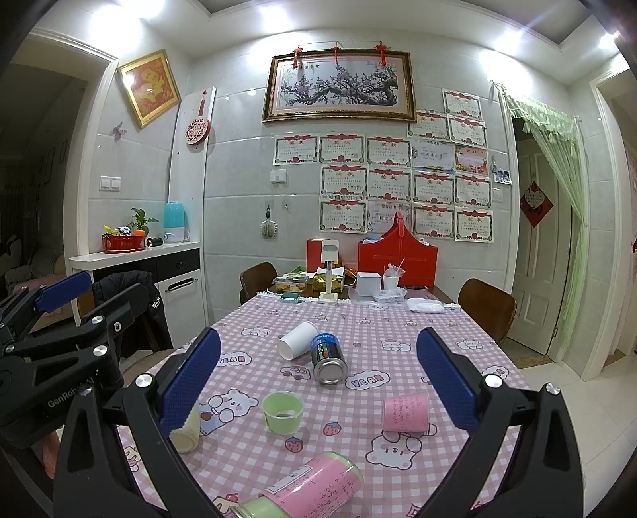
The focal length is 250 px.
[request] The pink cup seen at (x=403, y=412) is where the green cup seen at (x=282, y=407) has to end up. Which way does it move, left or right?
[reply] right
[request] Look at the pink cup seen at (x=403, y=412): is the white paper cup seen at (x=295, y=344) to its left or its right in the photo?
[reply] left
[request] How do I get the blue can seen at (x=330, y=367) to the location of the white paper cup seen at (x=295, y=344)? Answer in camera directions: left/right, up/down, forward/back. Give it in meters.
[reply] 0.072 m left; 0.015 m up; 0.090 m forward
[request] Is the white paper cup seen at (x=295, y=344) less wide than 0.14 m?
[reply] yes
